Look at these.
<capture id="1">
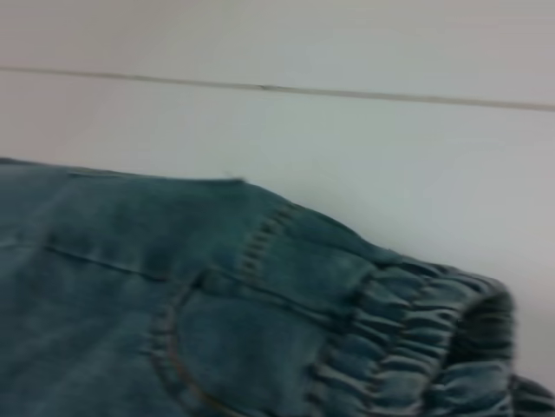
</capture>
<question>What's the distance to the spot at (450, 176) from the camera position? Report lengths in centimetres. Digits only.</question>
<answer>28.1</answer>
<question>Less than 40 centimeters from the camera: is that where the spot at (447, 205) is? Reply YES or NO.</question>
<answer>YES</answer>
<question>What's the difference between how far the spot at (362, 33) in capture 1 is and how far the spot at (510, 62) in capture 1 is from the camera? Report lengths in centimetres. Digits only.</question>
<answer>5.0</answer>
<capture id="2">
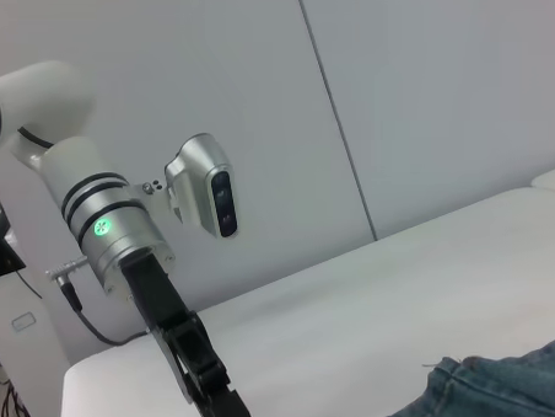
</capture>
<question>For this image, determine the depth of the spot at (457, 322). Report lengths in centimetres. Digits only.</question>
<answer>62.4</answer>
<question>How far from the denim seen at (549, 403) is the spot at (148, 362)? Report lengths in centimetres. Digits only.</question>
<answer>44.2</answer>
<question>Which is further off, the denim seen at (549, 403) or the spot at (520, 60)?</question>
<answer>spot at (520, 60)</answer>
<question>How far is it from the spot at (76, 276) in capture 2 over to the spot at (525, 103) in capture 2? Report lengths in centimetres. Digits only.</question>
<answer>59.0</answer>
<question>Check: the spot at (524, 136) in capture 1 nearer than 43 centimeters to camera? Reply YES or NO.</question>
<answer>YES</answer>
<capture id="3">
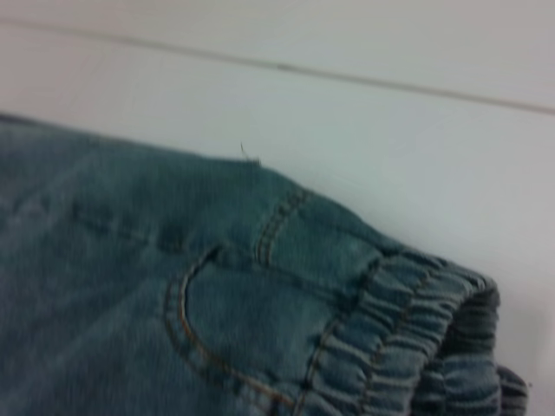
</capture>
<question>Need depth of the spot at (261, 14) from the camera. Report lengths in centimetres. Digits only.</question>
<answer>40.4</answer>
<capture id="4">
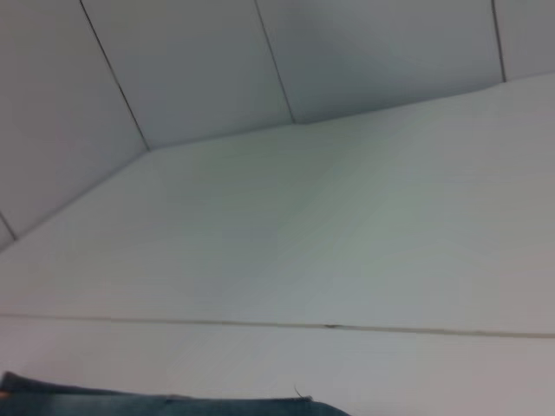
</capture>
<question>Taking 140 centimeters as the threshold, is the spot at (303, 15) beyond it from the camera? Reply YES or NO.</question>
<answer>NO</answer>
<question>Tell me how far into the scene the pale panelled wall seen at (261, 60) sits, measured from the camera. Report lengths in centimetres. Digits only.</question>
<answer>88.2</answer>
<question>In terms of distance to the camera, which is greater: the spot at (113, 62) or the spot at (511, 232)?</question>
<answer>spot at (113, 62)</answer>
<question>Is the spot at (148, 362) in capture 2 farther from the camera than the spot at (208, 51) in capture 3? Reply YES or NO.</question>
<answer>YES</answer>
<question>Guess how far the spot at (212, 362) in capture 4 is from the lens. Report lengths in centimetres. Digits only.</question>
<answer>43.4</answer>
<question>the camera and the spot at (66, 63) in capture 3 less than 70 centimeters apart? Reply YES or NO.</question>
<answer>YES</answer>
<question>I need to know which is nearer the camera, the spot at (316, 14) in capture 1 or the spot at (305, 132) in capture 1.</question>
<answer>spot at (305, 132) in capture 1</answer>
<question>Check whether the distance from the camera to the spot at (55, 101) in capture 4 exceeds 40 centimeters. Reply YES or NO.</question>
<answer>YES</answer>
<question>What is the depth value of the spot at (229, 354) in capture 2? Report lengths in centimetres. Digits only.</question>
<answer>71.8</answer>
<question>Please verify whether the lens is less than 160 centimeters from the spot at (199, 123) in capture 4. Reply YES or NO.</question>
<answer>YES</answer>
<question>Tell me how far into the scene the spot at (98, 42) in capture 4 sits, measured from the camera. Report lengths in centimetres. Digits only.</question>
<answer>101.3</answer>
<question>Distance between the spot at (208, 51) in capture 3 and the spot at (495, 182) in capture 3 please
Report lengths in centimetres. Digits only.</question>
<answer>22.9</answer>
